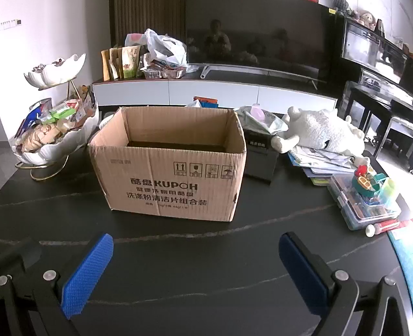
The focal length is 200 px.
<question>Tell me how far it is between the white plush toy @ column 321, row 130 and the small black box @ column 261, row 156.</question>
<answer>Around 7.5 inches.</answer>
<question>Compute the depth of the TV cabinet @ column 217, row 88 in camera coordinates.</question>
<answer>Approximately 52.3 inches.</answer>
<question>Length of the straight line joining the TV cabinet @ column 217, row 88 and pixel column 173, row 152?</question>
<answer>Roughly 47.6 inches in a straight line.</answer>
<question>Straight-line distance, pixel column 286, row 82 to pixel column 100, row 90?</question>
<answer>Just about 59.8 inches.</answer>
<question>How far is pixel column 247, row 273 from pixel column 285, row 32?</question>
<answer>Just about 66.4 inches.</answer>
